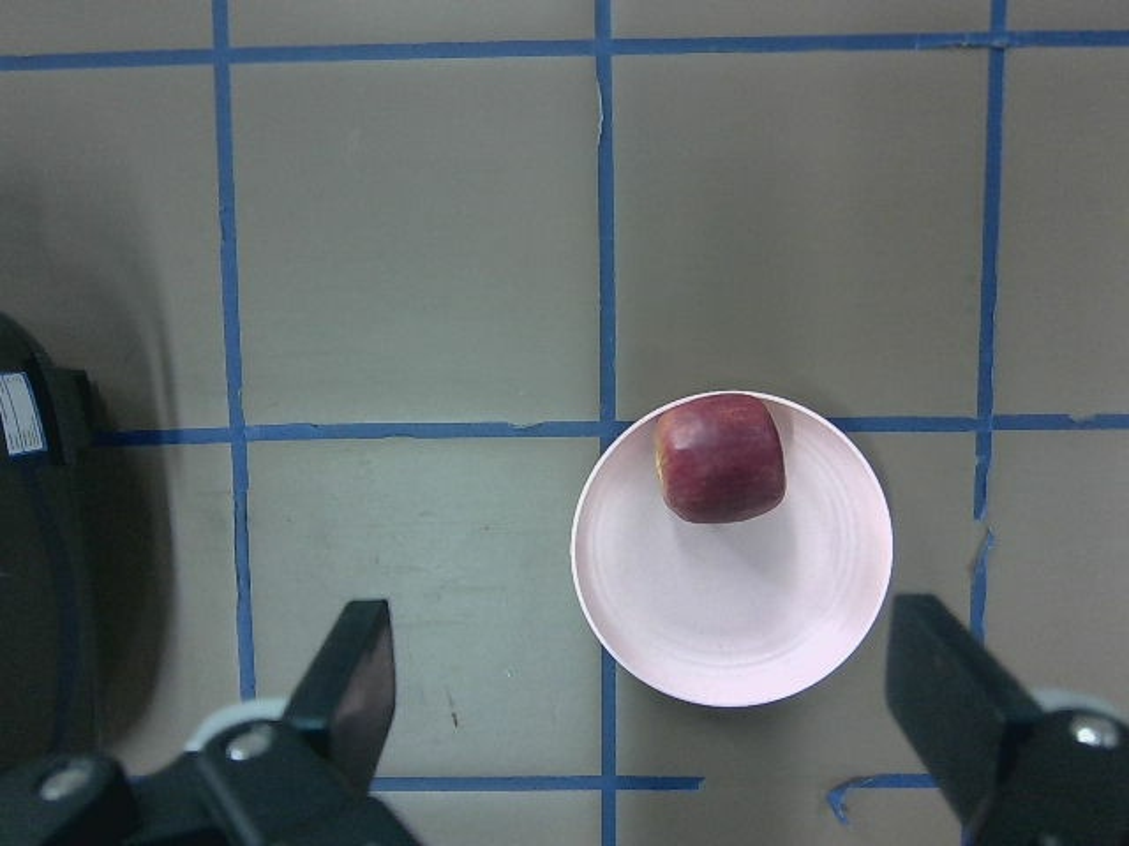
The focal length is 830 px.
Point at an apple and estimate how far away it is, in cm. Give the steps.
Position in the image: (718, 453)
Edges: (710, 395), (728, 522)
Apparent size = √((728 − 710)² + (522 − 395)²) = 128 px
Physical size ≈ 7.3 cm
Distance = focal length × physical size / apparent size = 830 × 7.3 / 128 = 47.3 cm
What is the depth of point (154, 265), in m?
0.525
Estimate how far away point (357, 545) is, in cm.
53.9
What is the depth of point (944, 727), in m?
0.123
